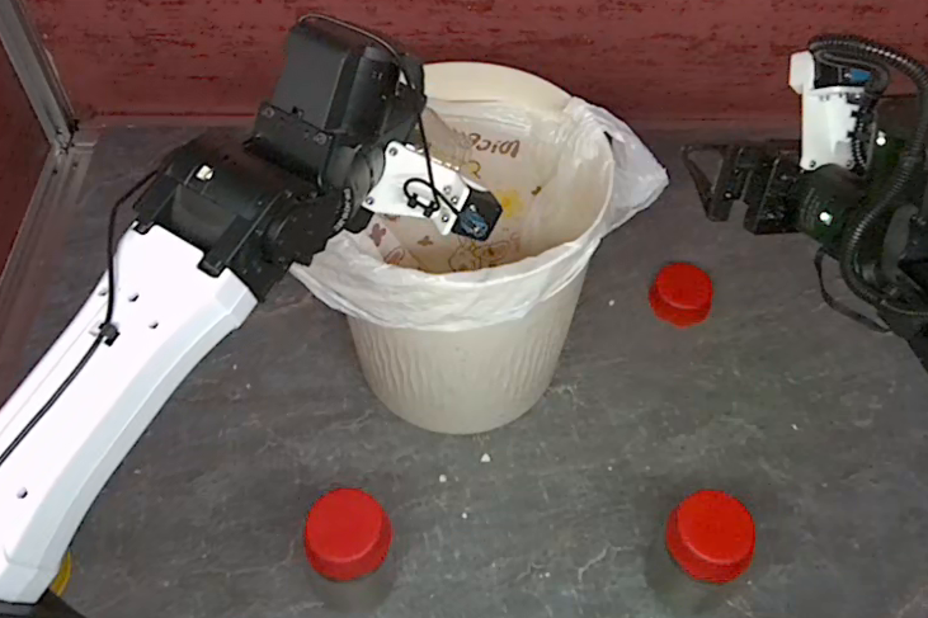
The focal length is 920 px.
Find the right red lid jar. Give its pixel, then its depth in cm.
(714, 533), 77.0 cm
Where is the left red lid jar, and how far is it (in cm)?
(349, 534), 76.0 cm
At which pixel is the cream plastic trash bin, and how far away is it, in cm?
(484, 378), 84.9 cm
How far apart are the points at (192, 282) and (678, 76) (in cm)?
87.6
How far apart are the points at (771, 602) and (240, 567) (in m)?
0.497
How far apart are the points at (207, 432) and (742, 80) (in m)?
0.792
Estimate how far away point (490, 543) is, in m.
0.887
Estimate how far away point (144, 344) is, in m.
0.444
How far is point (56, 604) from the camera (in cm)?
47.0
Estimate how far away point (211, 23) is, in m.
1.148
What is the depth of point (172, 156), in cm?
48.9
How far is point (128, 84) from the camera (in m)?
1.207
